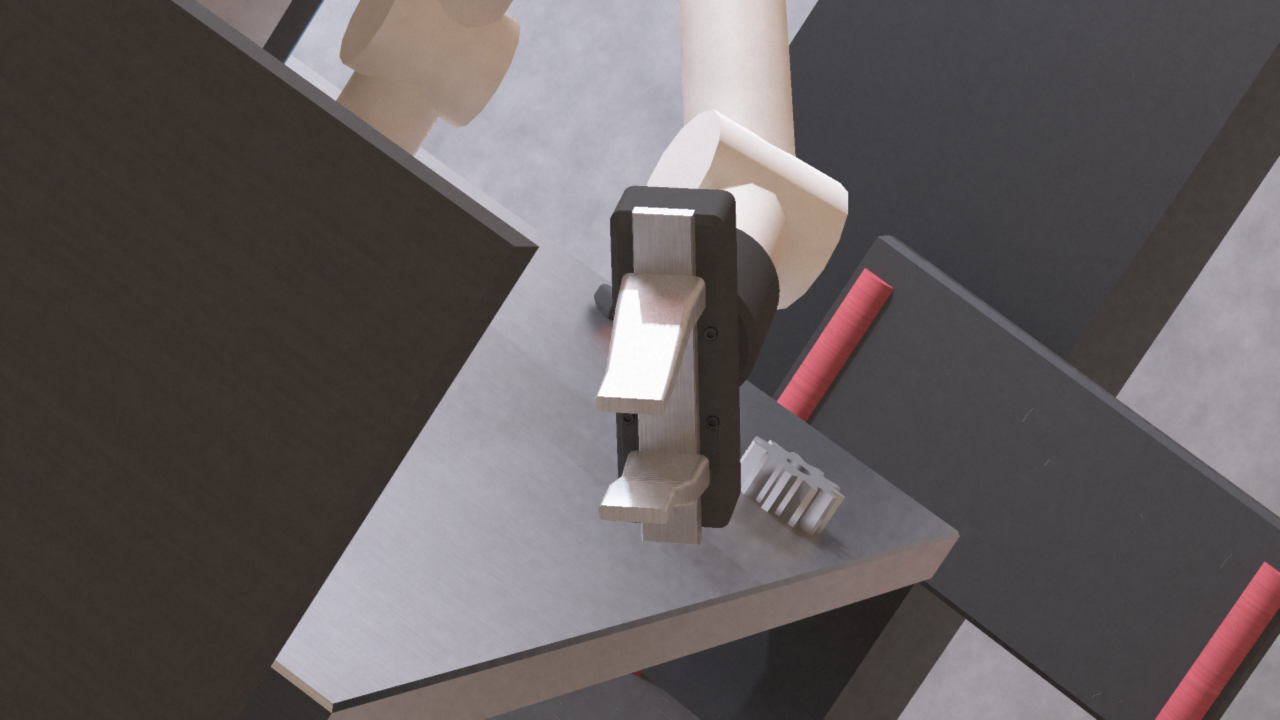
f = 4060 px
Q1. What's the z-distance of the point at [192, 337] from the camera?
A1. 3.6 feet

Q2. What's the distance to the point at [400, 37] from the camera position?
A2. 5.8 feet

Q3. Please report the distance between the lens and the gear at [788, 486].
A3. 6.0 feet

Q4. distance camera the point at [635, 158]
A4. 14.3 feet

